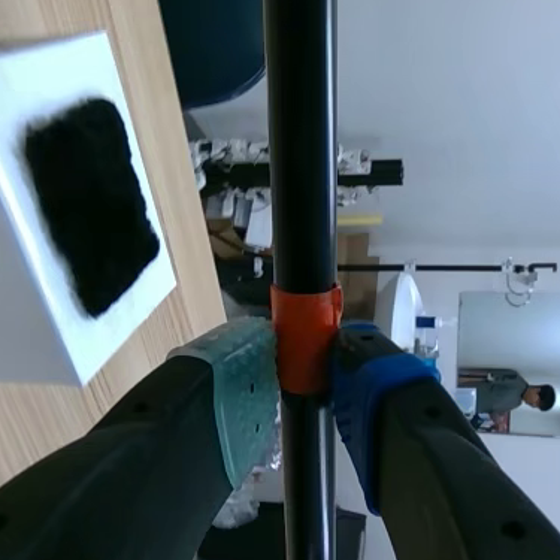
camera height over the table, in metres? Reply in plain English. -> The camera is 0.274 meters above the table.
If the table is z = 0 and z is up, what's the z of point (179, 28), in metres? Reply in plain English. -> Point (179, 28) is 0.000 meters above the table.
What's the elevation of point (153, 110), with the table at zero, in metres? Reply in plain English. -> Point (153, 110) is 0.000 meters above the table.
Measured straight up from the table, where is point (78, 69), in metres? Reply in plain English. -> Measured up from the table, point (78, 69) is at 0.077 meters.
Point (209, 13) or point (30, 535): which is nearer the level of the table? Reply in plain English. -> Of point (209, 13) and point (30, 535), point (209, 13) is lower.
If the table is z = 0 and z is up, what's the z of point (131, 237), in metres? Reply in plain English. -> Measured up from the table, point (131, 237) is at 0.086 meters.
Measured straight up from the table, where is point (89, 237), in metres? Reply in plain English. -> Measured up from the table, point (89, 237) is at 0.083 meters.
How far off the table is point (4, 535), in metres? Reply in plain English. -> Relative to the table, the height of point (4, 535) is 0.227 meters.
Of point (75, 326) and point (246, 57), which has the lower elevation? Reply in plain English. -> The one that's lower is point (246, 57).
